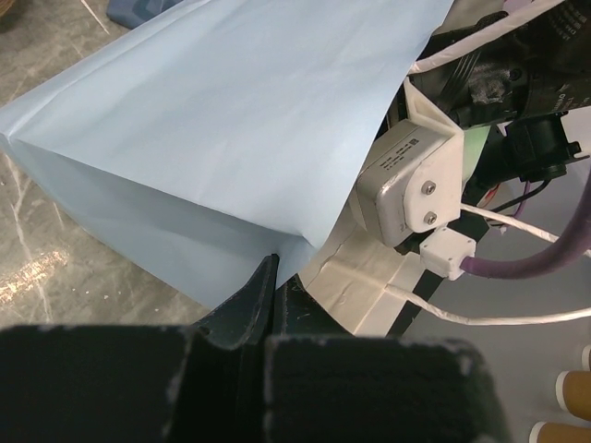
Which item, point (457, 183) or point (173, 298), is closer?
point (457, 183)

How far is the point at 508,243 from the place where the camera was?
22.41 inches

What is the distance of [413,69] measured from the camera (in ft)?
0.584

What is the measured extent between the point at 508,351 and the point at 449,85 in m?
0.489

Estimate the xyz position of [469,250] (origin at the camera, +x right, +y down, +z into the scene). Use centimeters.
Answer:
(7.6, 1.2, 15.7)

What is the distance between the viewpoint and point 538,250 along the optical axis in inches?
23.73

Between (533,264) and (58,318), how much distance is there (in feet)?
1.099

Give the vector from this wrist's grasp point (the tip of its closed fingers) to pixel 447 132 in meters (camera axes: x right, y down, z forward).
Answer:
(0.066, -0.054, -0.007)

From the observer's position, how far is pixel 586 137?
398 millimetres

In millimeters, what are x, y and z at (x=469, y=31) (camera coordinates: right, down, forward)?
(92, -101, 187)

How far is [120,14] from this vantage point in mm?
359

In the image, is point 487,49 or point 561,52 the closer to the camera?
point 561,52

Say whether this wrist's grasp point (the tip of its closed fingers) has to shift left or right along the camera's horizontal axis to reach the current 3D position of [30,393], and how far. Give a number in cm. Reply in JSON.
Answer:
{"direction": "left", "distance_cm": 1.6}

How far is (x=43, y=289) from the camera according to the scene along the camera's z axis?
29.7cm

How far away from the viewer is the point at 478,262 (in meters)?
0.151

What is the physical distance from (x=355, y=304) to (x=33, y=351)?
190 millimetres

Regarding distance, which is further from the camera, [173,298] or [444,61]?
[173,298]

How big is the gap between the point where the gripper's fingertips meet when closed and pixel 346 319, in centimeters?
7.6

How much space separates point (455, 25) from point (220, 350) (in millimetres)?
223

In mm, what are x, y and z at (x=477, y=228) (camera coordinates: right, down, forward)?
(276, 7, 540)

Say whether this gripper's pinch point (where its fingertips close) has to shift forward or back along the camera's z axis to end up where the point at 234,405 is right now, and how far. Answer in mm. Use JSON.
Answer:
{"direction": "back", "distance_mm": 92}

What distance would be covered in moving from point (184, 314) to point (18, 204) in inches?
6.63

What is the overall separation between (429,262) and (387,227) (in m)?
0.032

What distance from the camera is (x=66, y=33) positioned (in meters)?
0.343

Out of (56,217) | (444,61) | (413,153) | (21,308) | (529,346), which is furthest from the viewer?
(529,346)

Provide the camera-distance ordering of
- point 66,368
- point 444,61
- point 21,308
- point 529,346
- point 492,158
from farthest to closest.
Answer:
point 529,346
point 492,158
point 21,308
point 444,61
point 66,368

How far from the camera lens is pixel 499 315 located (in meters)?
0.526
